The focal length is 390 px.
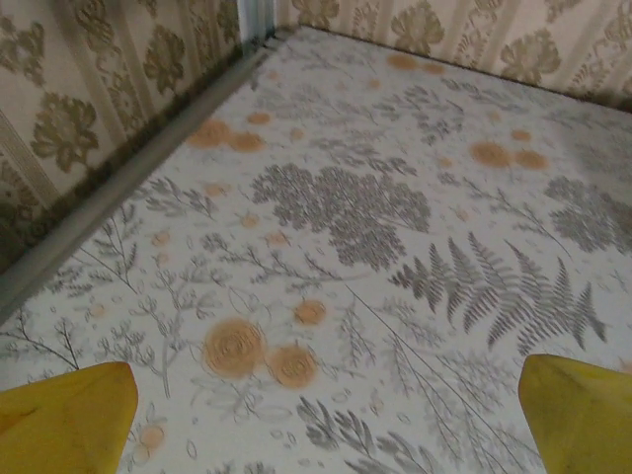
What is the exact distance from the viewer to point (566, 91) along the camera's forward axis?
47.1cm

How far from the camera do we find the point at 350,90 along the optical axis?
1.438ft

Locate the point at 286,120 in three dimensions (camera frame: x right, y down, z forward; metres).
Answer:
(-0.034, -0.120, 0.397)

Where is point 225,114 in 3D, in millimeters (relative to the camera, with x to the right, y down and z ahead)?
(-97, -128, 396)

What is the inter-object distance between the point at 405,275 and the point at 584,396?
220 mm

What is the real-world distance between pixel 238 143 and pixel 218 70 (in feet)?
0.694

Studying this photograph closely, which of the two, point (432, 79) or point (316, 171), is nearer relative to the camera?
point (316, 171)

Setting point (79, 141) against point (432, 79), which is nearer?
point (79, 141)

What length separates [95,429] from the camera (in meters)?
0.079

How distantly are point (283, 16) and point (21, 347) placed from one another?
19.89 inches

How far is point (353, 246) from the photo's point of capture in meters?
0.305

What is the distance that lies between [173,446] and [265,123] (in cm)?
29.4

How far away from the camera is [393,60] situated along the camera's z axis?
0.485 metres

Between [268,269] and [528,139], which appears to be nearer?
[268,269]

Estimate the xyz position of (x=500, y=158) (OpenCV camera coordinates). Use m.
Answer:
(0.181, -0.079, 0.383)

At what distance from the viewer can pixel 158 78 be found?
0.421 metres

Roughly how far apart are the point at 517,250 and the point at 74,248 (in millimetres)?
350

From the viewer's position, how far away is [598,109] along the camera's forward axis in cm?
44.8

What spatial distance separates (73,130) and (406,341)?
1.105 ft

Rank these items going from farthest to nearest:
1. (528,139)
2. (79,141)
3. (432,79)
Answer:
1. (432,79)
2. (528,139)
3. (79,141)

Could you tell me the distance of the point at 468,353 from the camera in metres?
0.258

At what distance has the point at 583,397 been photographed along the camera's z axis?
0.073 meters

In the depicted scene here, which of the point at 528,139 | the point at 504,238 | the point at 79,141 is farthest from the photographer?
the point at 528,139
